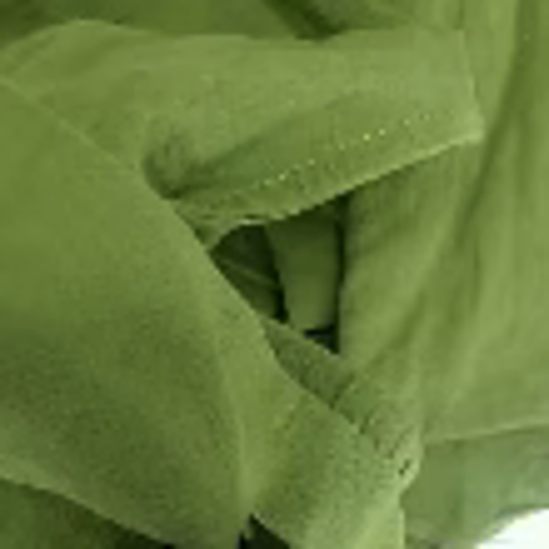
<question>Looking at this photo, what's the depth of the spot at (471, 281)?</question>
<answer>318 millimeters</answer>
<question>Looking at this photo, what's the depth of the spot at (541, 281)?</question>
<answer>321 millimeters</answer>
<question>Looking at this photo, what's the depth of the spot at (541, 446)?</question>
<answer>360 millimeters</answer>
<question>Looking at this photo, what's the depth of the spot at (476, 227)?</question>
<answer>314 millimeters</answer>
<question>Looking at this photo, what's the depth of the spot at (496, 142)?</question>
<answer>309 millimeters</answer>
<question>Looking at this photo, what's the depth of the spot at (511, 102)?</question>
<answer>307 millimeters</answer>
